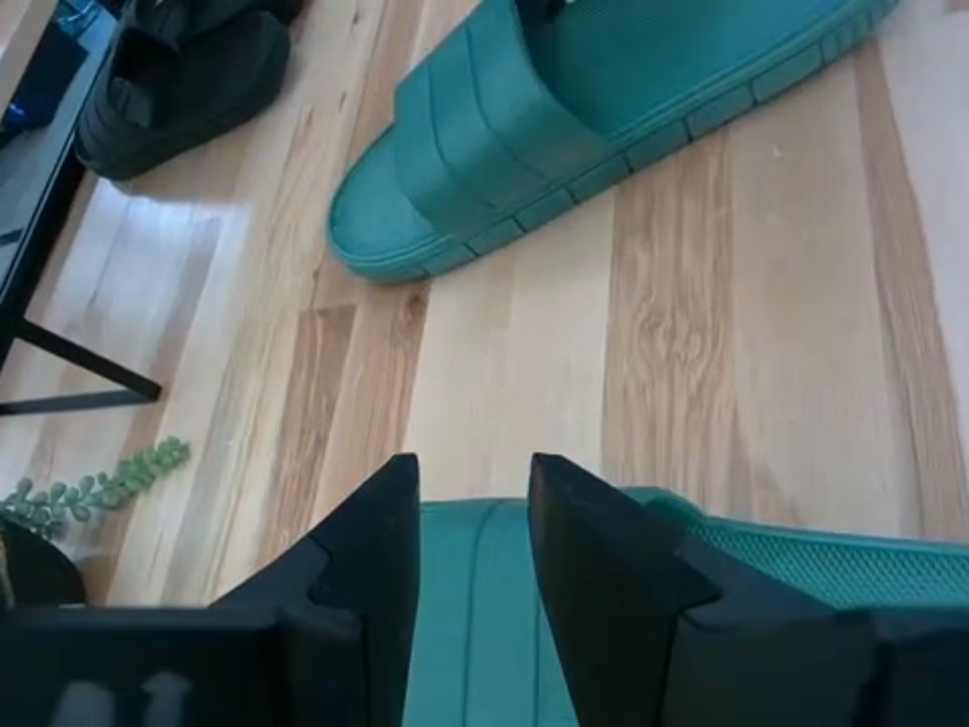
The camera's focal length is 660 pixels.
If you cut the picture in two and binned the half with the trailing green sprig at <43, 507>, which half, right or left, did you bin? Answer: left
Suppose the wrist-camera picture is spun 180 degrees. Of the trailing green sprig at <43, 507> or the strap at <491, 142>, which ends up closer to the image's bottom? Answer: the strap
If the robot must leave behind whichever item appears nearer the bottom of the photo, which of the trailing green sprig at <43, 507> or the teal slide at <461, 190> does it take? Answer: the teal slide
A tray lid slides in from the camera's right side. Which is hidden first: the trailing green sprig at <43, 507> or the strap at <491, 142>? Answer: the strap
